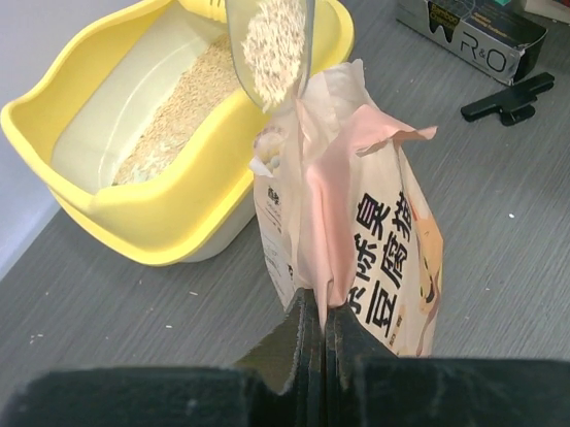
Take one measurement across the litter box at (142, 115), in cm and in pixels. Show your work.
Actual span ≈ 27.5 cm
Opposite edges: (69, 42), (248, 221)
Span in pixels = √((248 − 69)² + (221 − 42)²) = 253 px
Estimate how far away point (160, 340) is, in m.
0.46
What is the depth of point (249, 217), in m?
0.46
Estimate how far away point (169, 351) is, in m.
0.45
